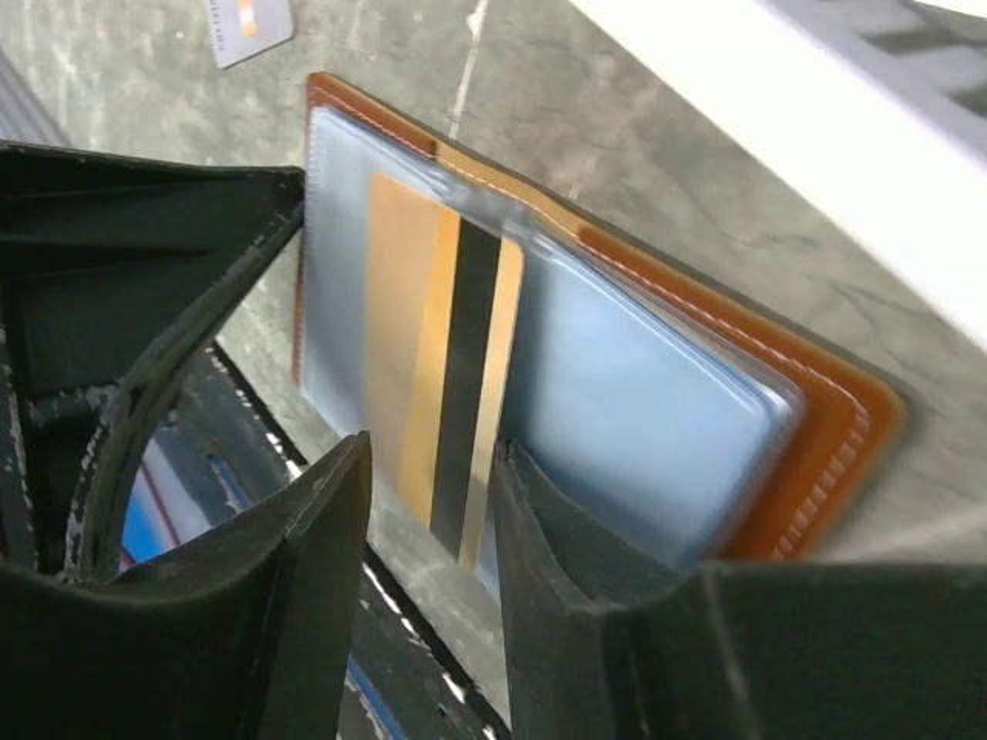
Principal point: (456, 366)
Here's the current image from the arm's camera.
Operator: What would the camera-frame (x right, y down, z forward) coordinates of the wallet be, in inches, if you shifted the origin to the gripper's fingertips?
Robot: [0.6, -1.1, -0.7]
